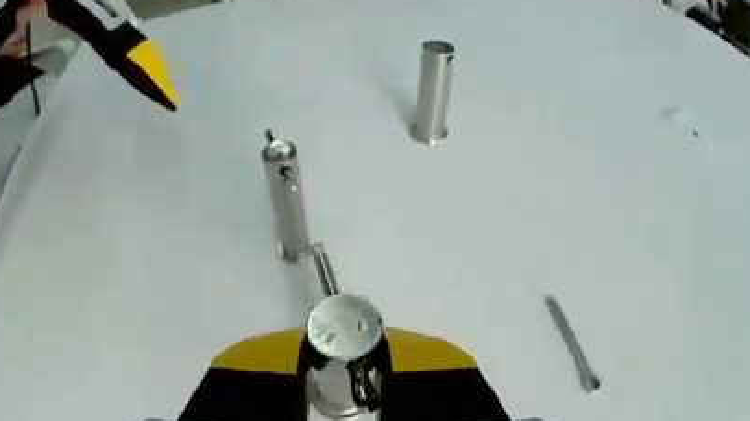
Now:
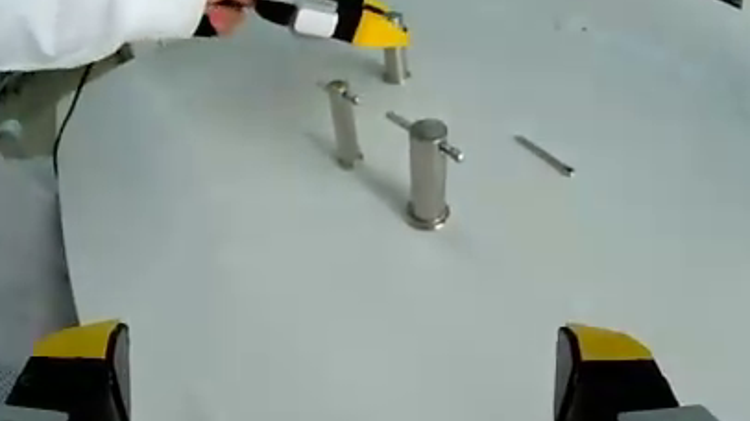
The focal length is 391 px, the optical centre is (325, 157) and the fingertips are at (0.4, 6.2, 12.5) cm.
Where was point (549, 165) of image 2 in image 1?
[573, 364]
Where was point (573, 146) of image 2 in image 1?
[611, 341]
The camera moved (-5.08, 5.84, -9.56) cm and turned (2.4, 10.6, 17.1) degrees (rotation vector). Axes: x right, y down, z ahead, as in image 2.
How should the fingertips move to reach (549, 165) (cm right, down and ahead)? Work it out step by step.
Same point in image 1: (573, 364)
Lens distortion: too large to triangulate
Depth ≈ 24.0 cm
Right of the camera ≈ 15.6 cm
Down from the camera ≈ 0.6 cm
Offset = (right, down, depth) - fingertips = (15.6, 0.6, 24.0) - (0.4, 6.2, 12.5) = (15.2, -5.6, 11.5) cm
Between the fingers? no
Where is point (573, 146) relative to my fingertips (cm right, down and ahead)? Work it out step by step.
Same point in image 1: (611, 341)
Lens distortion: too large to triangulate
Depth ≈ 24.9 cm
Right of the camera ≈ 18.5 cm
Down from the camera ≈ -0.8 cm
Offset = (right, down, depth) - fingertips = (18.5, -0.8, 24.9) - (0.4, 6.2, 12.5) = (18.1, -7.0, 12.4) cm
Between the fingers? no
